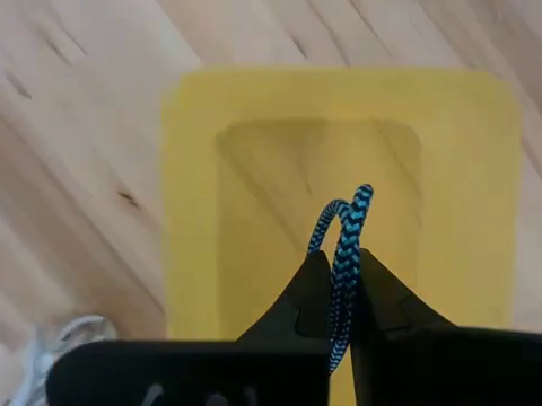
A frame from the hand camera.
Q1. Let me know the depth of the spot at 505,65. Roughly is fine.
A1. Estimated at 18 centimetres.

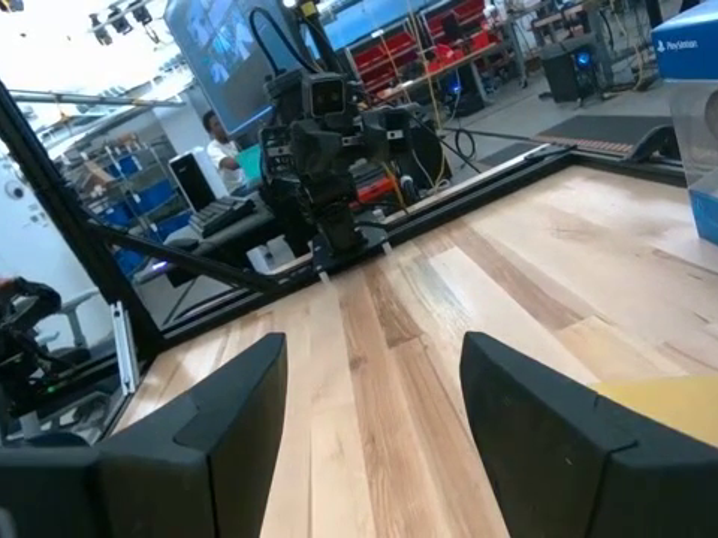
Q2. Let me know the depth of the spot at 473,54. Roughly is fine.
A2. Estimated at 482 centimetres.

